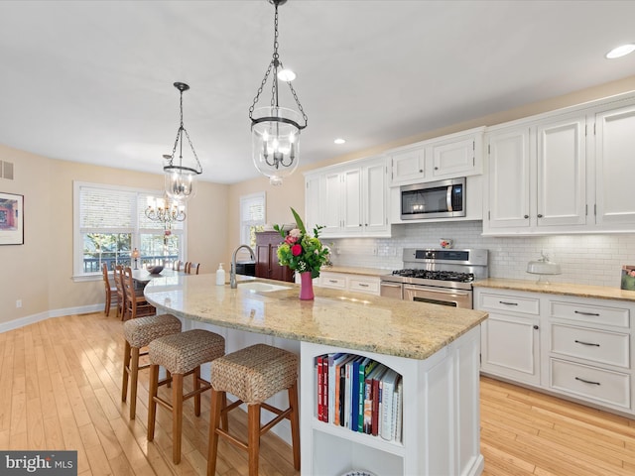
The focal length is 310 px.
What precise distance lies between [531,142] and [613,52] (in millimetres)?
791

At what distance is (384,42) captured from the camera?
2.17m

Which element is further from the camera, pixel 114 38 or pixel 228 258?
pixel 228 258

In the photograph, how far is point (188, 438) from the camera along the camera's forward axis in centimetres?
207

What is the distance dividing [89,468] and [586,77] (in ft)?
15.2

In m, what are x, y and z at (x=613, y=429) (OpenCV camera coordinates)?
(2.11, 1.37, 2.19)

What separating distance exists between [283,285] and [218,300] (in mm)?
875

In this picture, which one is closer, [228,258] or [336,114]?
[336,114]

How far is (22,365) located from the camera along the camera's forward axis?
10.8 feet

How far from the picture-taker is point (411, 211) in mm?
3740

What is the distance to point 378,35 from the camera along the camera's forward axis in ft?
6.88

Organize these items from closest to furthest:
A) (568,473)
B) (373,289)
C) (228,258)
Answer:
(568,473), (373,289), (228,258)

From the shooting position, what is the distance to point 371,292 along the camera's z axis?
386 cm

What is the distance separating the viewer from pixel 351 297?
2176 millimetres

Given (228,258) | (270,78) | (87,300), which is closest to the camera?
(270,78)

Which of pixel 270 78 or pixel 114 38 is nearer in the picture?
pixel 114 38

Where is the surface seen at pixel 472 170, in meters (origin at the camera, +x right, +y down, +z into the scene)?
(1.61, -0.70, 3.19)

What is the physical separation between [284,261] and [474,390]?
1.31m

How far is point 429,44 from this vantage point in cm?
219

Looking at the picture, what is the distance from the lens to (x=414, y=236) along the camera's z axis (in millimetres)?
4078

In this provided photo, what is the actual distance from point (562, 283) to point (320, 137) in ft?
10.3

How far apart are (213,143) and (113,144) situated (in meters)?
1.46

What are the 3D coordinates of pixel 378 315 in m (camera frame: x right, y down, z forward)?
(0.33, 0.42, 1.66)
